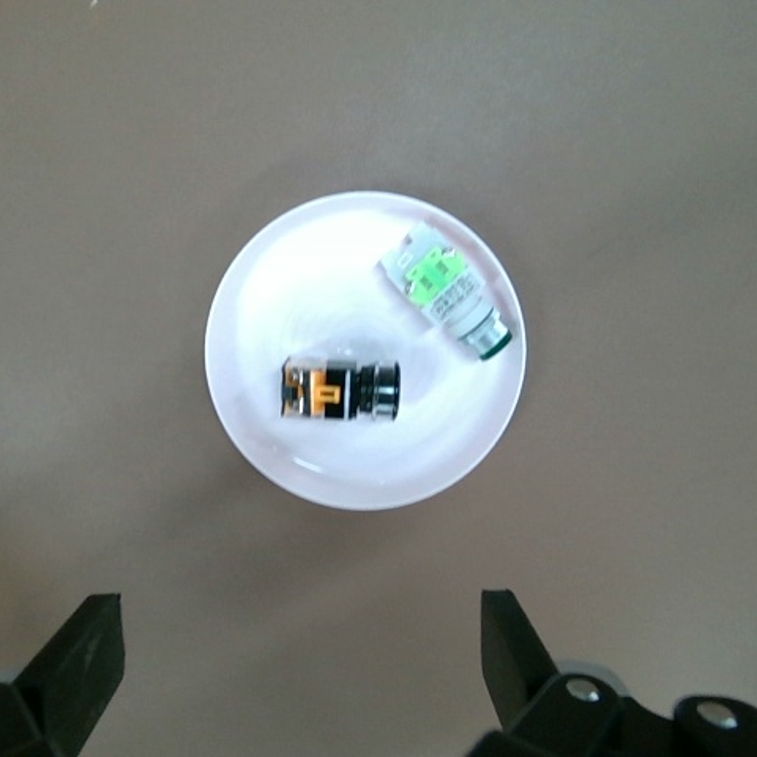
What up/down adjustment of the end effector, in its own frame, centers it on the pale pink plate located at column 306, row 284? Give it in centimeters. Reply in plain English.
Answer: The up/down offset of the pale pink plate located at column 306, row 284 from the tool axis, in the end effector's frame, is 9.3 centimetres up.
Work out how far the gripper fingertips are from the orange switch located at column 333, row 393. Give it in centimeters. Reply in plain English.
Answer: The fingertips are 18.1 centimetres from the orange switch located at column 333, row 393.
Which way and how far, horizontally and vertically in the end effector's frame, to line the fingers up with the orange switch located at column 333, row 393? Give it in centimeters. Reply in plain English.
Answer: The alignment correction needed for the orange switch located at column 333, row 393 in the tool frame is 0.8 centimetres right and 3.2 centimetres up.
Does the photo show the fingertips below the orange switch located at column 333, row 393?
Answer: Yes.
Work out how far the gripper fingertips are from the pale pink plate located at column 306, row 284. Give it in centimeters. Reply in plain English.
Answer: The fingertips are 22.8 centimetres from the pale pink plate located at column 306, row 284.
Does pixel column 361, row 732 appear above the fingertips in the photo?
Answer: No.
